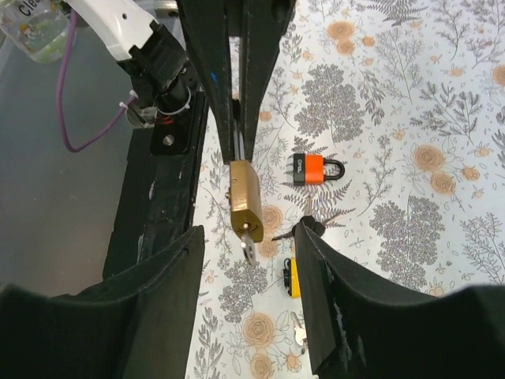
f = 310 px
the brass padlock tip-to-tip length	3.1 cm
